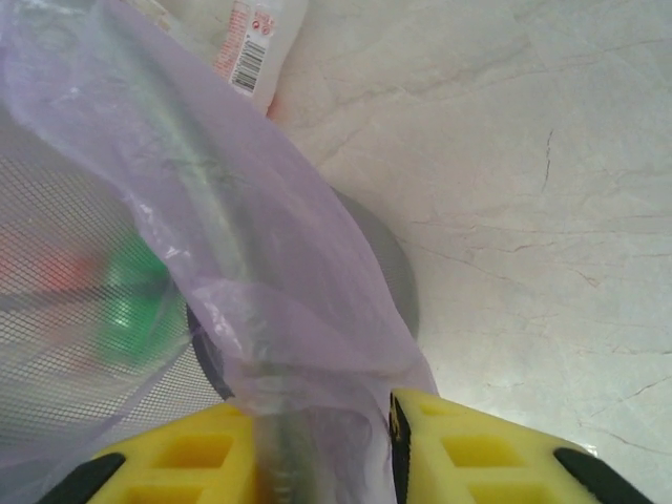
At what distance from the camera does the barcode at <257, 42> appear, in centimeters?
Roughly 32.2 cm.
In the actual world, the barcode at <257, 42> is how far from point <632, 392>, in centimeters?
Somewhere around 37.4 cm.
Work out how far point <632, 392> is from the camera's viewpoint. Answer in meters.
Roughly 0.280 m from the viewpoint.
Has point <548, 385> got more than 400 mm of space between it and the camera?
no
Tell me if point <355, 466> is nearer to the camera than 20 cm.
yes
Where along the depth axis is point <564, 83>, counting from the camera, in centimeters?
29.4 cm from the camera.
